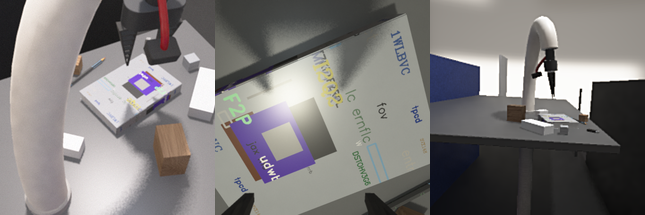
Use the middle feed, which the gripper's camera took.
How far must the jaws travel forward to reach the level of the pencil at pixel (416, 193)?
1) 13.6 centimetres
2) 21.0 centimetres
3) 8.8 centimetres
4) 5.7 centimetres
1
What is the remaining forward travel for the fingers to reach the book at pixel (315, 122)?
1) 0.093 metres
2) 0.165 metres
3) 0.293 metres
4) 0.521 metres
1
